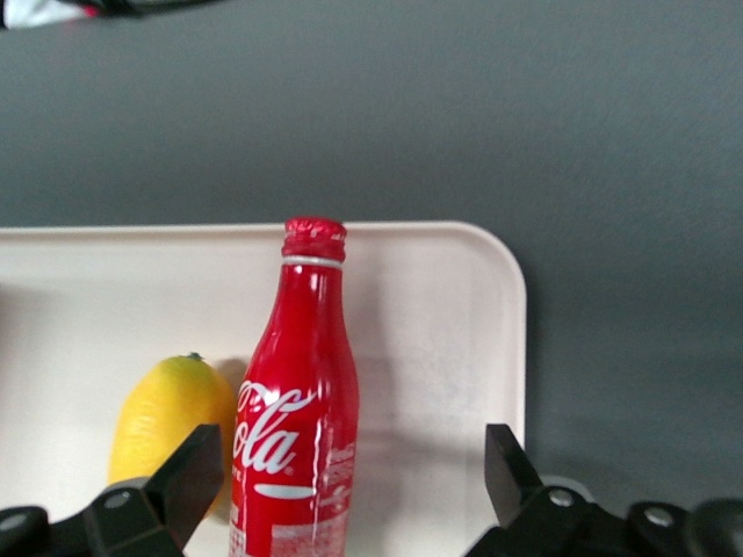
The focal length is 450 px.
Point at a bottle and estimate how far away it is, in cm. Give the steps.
Pixel: (295, 393)
Endpoints: (241, 384), (357, 393)
Apparent span = √((357 - 241)² + (393 - 384)²) = 116 px
Physical span ≈ 4.8 cm
Depth = focal length · physical span / apparent span = 450 · 4.8 / 116 = 18.6 cm
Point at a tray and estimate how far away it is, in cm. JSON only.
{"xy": [442, 335], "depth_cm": 22.3}
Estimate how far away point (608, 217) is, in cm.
21.4
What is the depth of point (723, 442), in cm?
19.4
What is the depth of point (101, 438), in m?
0.256
